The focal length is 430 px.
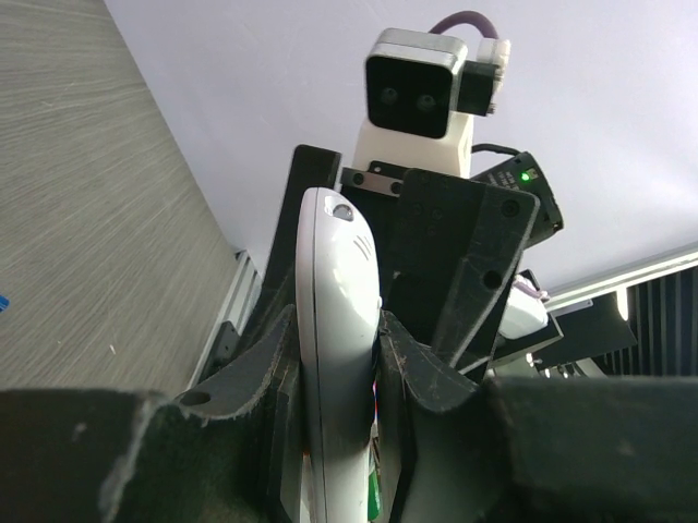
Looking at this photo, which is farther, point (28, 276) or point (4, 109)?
point (4, 109)

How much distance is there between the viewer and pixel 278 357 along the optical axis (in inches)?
3.83

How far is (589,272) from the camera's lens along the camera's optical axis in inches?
32.60

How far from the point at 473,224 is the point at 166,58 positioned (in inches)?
23.05

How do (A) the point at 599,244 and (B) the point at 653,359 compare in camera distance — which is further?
(B) the point at 653,359

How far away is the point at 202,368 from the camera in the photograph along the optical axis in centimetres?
48.7

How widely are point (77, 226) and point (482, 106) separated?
34.0cm

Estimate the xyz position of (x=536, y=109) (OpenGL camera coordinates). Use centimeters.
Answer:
(29.5, 24.5, -67.4)

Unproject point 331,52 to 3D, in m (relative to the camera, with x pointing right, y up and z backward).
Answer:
(-0.027, 0.306, -0.616)

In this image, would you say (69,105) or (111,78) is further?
(111,78)

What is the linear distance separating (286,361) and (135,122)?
0.53 m

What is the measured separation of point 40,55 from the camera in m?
0.39

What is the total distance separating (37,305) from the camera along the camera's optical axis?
295mm

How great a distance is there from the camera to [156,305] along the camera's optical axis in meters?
0.44

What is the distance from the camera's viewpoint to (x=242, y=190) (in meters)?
0.70

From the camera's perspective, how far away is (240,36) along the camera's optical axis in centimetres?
59.8

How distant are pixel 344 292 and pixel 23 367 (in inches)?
10.95

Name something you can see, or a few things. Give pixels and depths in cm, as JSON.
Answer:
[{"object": "remote", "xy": [336, 328], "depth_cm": 9.6}]
